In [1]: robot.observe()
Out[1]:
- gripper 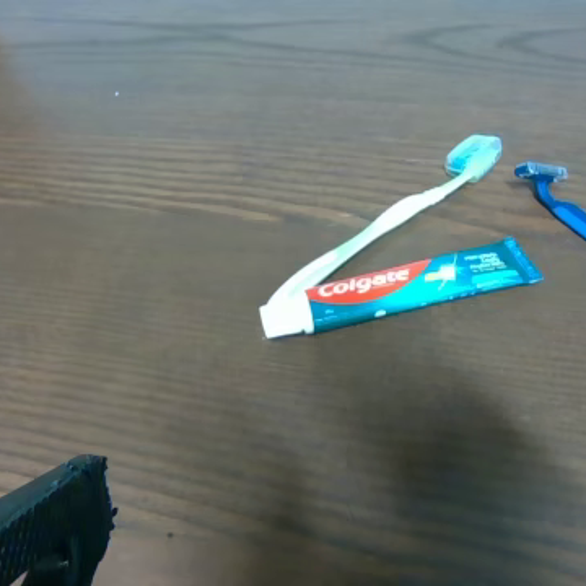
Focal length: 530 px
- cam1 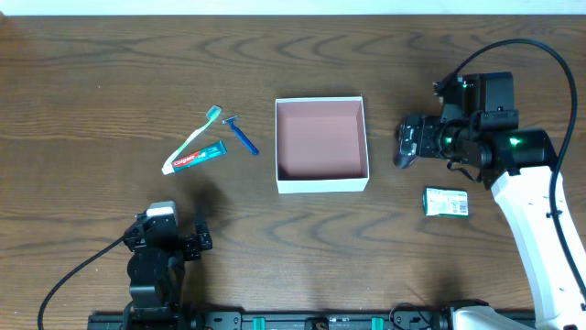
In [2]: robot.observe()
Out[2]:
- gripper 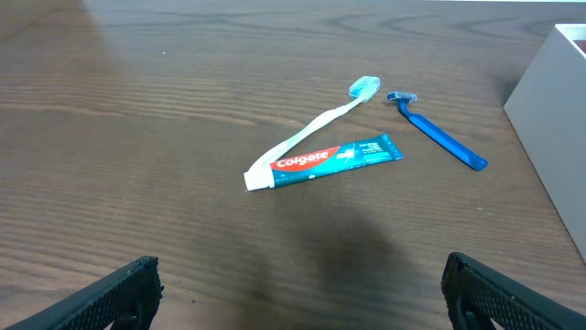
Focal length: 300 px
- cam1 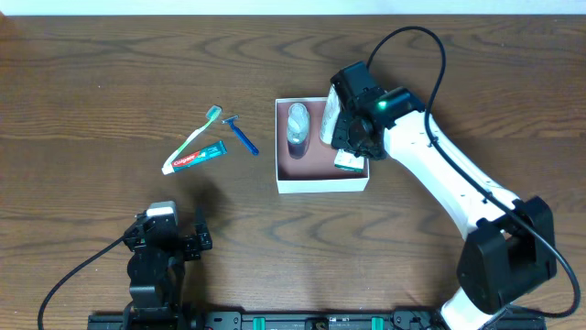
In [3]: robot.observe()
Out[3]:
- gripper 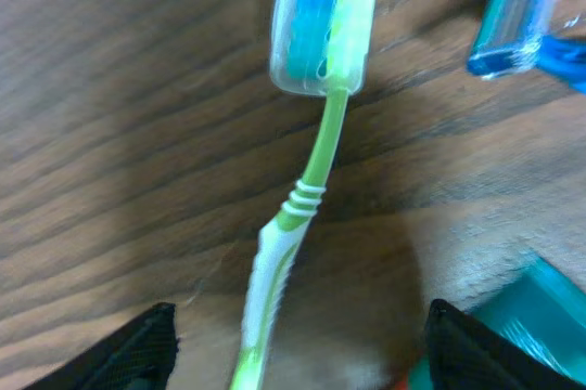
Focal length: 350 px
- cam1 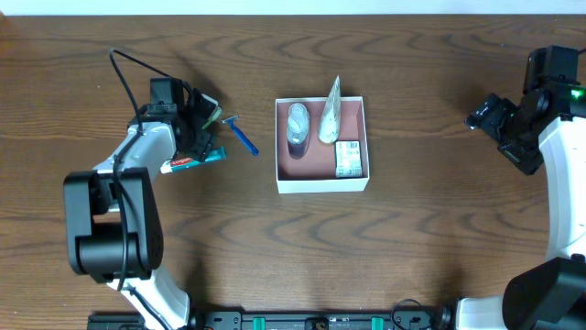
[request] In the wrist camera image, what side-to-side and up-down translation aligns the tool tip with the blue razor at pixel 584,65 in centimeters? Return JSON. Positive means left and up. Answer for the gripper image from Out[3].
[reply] {"left_cm": -6.9, "up_cm": 6.4}
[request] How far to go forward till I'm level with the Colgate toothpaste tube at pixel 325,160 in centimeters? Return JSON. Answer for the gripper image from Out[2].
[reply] {"result_cm": 17.1}
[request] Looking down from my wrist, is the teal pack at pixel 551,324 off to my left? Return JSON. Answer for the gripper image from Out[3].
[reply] {"result": false}
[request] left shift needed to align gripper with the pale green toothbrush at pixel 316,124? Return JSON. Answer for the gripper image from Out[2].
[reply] {"result": false}
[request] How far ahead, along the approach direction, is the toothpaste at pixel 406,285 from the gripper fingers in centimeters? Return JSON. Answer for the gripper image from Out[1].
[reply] {"result_cm": 17.0}
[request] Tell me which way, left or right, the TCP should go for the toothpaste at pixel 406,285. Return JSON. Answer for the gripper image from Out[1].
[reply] {"result": "right"}
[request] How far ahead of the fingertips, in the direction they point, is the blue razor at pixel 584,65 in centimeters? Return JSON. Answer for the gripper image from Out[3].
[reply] {"result_cm": 1.7}
